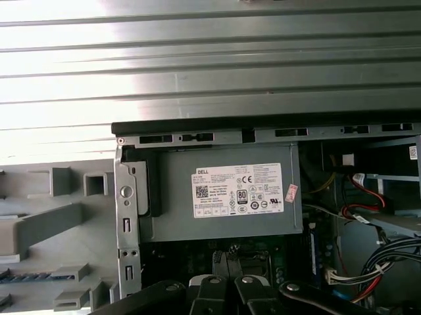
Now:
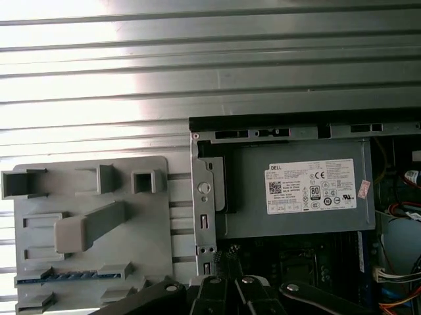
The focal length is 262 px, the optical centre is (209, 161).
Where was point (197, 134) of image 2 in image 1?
[121, 139]
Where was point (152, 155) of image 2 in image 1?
[110, 157]
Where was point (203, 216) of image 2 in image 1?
[126, 219]
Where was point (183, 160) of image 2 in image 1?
hidden
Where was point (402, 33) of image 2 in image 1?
[359, 37]
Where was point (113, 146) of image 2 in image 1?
[71, 149]
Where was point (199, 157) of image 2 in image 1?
[122, 161]
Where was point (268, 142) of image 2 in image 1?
[192, 146]
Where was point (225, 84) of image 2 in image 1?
[183, 87]
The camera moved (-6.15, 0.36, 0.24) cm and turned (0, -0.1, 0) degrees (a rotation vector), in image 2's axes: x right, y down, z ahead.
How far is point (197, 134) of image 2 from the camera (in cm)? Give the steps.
Same point in image 1: (121, 139)
Lens distortion: small
Without the rotation = (121, 139) rotated by (0, 0.1, 0) degrees = (122, 139)
Parallax in x = 122 - 197 = -75 px
Pixels from centre = 122 - 209 = -87 px
Depth = (focal length × move right - pixels from centre × move ahead) / parallax = (262 × (-6.15) - (-87) × 0.24) / (-75) = (-1611.3 - (-20.88)) / (-75) = -1590.42 / (-75) = 21.2 cm
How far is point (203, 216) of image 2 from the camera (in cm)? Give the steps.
Same point in image 1: (126, 219)
Lens distortion: small
Without the rotation = (126, 219) rotated by (0, 0.1, 0) degrees = (127, 219)
Parallax in x = 127 - 203 = -76 px
Pixels from centre = 127 - 209 = -82 px
Depth = (focal length × move right - pixels from centre × move ahead) / parallax = (262 × (-6.15) - (-82) × 0.24) / (-76) = (-1611.3 - (-19.68)) / (-76) = -1591.62 / (-76) = 20.9 cm
